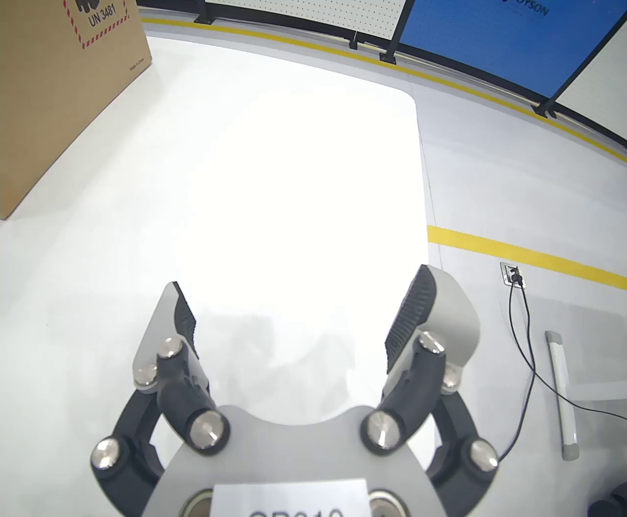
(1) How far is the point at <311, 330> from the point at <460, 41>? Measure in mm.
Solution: 2504 mm
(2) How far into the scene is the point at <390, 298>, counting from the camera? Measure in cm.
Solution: 22.3 cm
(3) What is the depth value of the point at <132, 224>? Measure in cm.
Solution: 22.1 cm
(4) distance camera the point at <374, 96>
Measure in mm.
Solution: 363 mm
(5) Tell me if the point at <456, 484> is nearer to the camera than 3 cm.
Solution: Nope
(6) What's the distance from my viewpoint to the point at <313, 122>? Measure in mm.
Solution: 309 mm
